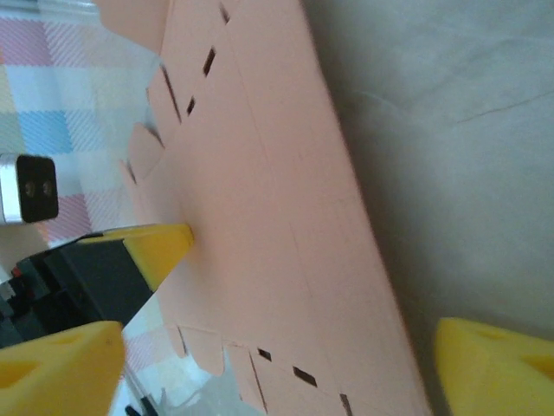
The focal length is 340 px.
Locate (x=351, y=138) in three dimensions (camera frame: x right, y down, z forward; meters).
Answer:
(0.026, -0.024, 0.113)

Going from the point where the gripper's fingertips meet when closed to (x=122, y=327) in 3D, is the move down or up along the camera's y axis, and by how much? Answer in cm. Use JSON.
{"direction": "down", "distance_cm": 3.0}

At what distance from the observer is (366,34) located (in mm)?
100

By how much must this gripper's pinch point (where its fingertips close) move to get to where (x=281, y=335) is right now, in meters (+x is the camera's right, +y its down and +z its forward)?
(0.003, 0.029, 0.078)

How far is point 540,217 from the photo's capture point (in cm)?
7.5

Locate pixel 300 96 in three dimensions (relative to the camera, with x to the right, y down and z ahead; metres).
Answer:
(0.010, -0.040, 0.122)

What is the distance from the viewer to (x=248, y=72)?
0.146 meters

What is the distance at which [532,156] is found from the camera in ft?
0.243

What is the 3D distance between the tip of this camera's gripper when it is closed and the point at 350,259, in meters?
0.041

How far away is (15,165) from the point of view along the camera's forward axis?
0.636 ft

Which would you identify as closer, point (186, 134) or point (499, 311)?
point (499, 311)

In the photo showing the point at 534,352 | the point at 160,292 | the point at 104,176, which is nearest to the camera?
the point at 534,352

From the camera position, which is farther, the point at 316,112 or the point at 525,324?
the point at 316,112

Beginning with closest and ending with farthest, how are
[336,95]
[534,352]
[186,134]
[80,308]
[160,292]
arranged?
[534,352], [336,95], [80,308], [186,134], [160,292]

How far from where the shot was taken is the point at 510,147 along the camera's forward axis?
3.03 inches

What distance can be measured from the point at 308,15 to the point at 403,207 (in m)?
0.073

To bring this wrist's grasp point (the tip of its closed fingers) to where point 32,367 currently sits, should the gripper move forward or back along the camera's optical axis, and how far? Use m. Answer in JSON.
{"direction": "back", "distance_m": 0.023}

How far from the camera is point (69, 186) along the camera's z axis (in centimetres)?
70.5

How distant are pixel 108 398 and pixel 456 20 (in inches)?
5.03

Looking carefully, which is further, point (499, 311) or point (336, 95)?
point (336, 95)

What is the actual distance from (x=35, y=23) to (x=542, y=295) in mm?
886

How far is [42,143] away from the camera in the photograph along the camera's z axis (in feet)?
2.233

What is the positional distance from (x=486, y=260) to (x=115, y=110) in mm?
356

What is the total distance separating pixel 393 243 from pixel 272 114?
69mm

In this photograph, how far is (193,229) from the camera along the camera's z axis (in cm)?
24.2

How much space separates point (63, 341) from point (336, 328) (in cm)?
9.1

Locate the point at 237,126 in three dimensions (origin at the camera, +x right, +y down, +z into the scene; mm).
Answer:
(-17, -40, 163)
